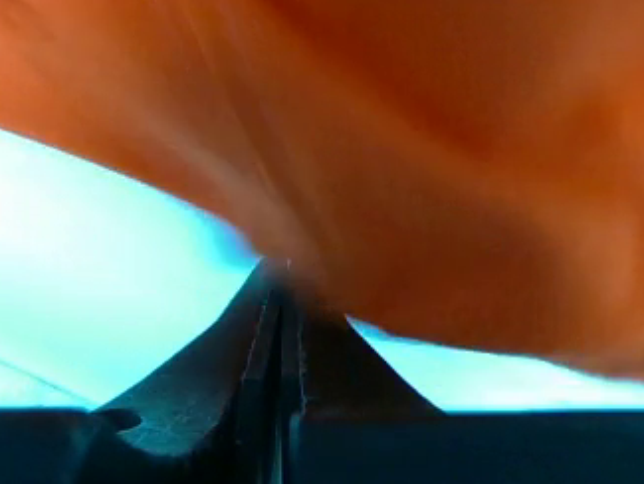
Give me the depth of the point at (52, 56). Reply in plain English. The camera depth at the point at (52, 56) is 14.4 centimeters.
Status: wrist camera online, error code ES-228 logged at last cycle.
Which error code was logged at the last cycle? The logged error code was ES-228.
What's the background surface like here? Bright, pale bluish-white, mostly plain.
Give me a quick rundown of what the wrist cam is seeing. Blurry orange material that looks like cloth fills the upper part of the view. The dark gripper fingers come up from the bottom and meet its lower edge. Behind them is a bright, pale bluish background.
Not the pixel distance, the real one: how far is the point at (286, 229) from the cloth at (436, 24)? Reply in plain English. distance from the point at (286, 229) to the cloth at (436, 24) is roughly 4.8 centimeters
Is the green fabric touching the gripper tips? It's orange, not green.
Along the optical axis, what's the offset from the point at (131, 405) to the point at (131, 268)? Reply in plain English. The camera's distance to the point at (131, 268) is greater than its distance to the point at (131, 405) by 11.5 centimeters.
